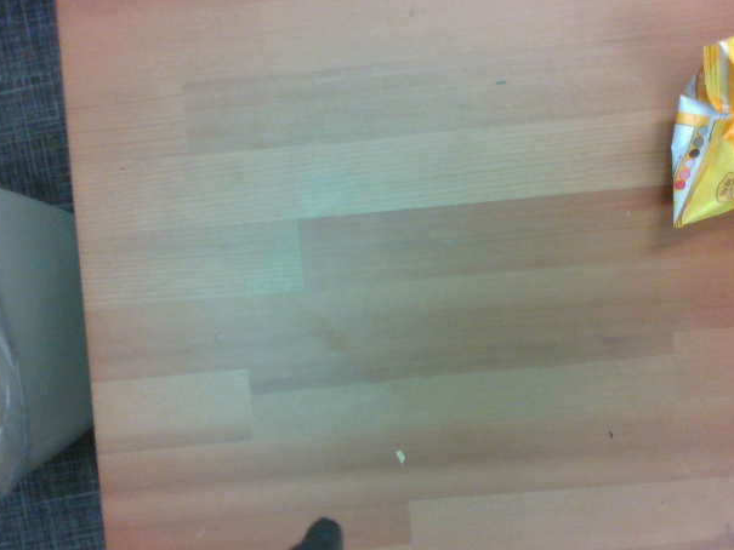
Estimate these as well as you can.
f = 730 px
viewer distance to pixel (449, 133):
0.425 metres
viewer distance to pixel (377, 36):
0.427 metres
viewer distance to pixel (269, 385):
0.430 metres
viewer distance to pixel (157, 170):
0.430 metres
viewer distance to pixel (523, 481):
0.426 metres
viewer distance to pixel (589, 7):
0.422 metres
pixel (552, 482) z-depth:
0.426 metres
